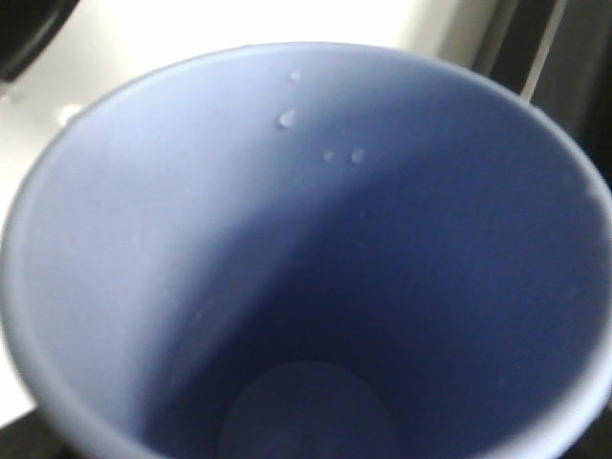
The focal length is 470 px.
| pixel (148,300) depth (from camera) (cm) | 9.8 |
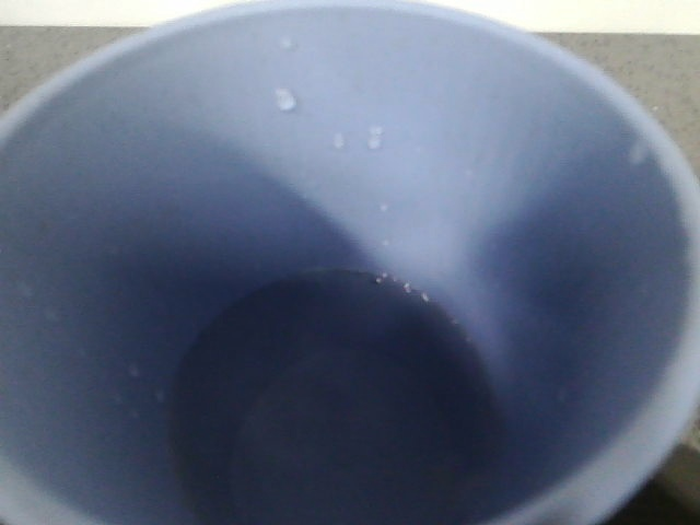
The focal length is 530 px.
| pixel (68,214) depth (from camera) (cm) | 8.8 |
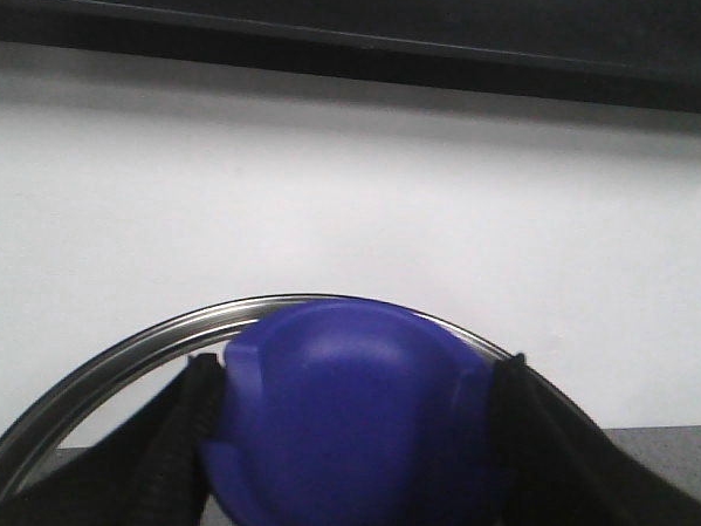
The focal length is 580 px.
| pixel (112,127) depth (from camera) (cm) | 34.1 |
